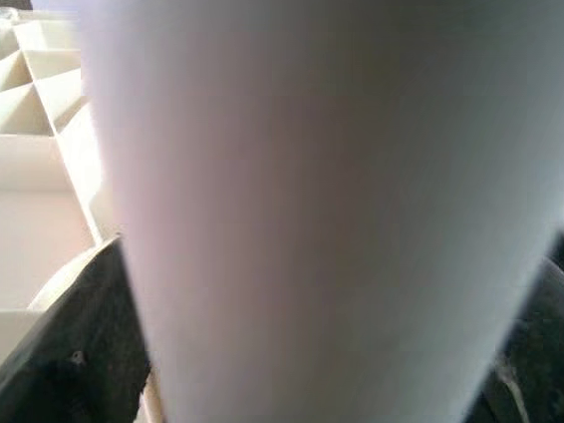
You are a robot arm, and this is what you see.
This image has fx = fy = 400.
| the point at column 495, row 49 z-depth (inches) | 1.7 |
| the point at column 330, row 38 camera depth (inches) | 1.6 |
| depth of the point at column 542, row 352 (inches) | 2.4 |
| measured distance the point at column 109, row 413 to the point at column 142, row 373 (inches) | 0.3 |
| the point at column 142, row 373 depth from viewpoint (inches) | 2.8 |
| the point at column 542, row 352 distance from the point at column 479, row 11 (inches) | 2.0 |
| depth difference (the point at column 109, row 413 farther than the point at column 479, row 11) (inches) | 0.9 |
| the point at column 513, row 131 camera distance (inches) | 2.0 |
